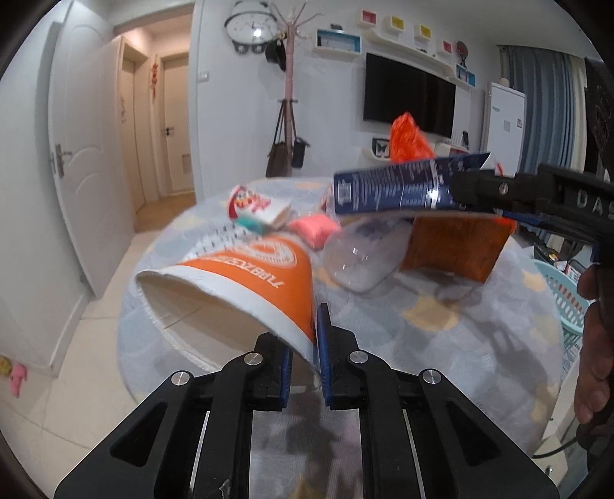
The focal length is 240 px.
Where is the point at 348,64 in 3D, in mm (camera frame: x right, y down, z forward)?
(323, -1481, 1385)

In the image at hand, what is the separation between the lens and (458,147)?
189.6cm

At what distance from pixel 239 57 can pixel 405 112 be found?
1.410 m

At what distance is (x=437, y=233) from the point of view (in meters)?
0.204

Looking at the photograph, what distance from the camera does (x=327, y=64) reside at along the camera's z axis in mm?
1360

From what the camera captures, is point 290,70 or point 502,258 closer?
point 502,258

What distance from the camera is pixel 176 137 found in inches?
100.41

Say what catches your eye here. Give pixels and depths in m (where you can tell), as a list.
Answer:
- clear plastic tub (361, 257)
- orange-and-white paper cup (238, 283): 0.088 m

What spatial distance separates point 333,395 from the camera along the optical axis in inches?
2.44

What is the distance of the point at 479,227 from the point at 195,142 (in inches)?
71.01

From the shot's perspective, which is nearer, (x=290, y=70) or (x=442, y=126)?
(x=290, y=70)

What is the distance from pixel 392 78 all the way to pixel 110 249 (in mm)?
2598

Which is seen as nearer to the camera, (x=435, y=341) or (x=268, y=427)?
(x=268, y=427)

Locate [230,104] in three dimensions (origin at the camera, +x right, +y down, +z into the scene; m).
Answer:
(-0.548, -1.068, 1.381)

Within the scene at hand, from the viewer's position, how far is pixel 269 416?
0.375ft

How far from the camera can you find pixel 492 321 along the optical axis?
0.543 feet

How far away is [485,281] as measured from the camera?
0.214 m

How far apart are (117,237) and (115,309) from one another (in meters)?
0.730
